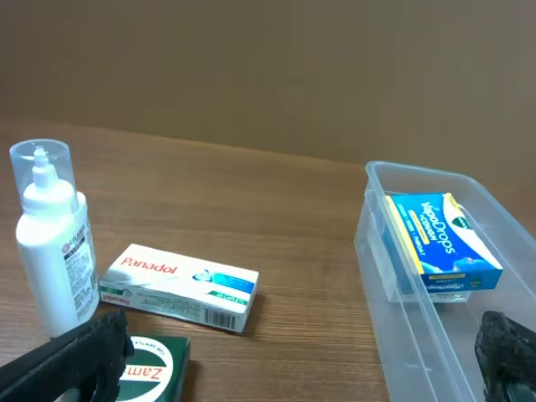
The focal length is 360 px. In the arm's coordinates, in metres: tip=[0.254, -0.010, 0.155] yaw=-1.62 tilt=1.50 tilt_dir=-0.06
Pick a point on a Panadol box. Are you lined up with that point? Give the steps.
Panadol box: pixel (161, 283)
Spot straight below the gripper: below the image
Gap right in the image ≈ -0.089 m
Gap up in the image ≈ 0.151 m
Image right, in the arm's axes = (cos(yaw), sin(yaw)) = (cos(-1.62), sin(-1.62)) = (-0.049, -0.999)
Image up, in the arm's axes = (-sin(yaw), cos(yaw)) = (0.999, -0.049)
Move = gap right × image right + gap up × image up = -0.089 × (-0.049, -0.999) + 0.151 × (0.999, -0.049) = (0.155, 0.082) m
New position = tip + move = (0.254, -0.010) + (0.155, 0.082) = (0.409, 0.072) m
Distance to move = √(0.155² + 0.082²) = 0.175 m
Lined up (within 0.02 m)? 0.175 ≥ 0.02, so no
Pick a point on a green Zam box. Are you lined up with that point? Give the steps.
Green Zam box: pixel (155, 369)
Spot straight below the gripper: below the image
Gap right in the image ≈ -0.068 m
Gap up in the image ≈ 0.078 m
Image right, in the arm's axes = (cos(yaw), sin(yaw)) = (cos(-1.62), sin(-1.62)) = (-0.049, -0.999)
Image up, in the arm's axes = (-sin(yaw), cos(yaw)) = (0.999, -0.049)
Move = gap right × image right + gap up × image up = -0.068 × (-0.049, -0.999) + 0.078 × (0.999, -0.049) = (0.081, 0.064) m
New position = tip + move = (0.254, -0.010) + (0.081, 0.064) = (0.335, 0.054) m
Distance to move = √(0.081² + 0.064²) = 0.103 m
Lined up (within 0.02 m)? 0.103 ≥ 0.02, so no
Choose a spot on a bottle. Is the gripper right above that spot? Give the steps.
Bottle: pixel (54, 236)
Spot straight below the gripper: below the image
Gap right in the image ≈ -0.141 m
Gap up in the image ≈ 0.115 m
Image right, in the arm's axes = (cos(yaw), sin(yaw)) = (cos(-1.62), sin(-1.62)) = (-0.049, -0.999)
Image up, in the arm's axes = (-sin(yaw), cos(yaw)) = (0.999, -0.049)
Move = gap right × image right + gap up × image up = -0.141 × (-0.049, -0.999) + 0.115 × (0.999, -0.049) = (0.122, 0.135) m
New position = tip + move = (0.254, -0.010) + (0.122, 0.135) = (0.376, 0.125) m
Distance to move = √(0.122² + 0.135²) = 0.182 m
Lined up (within 0.02 m)? 0.182 ≥ 0.02, so no
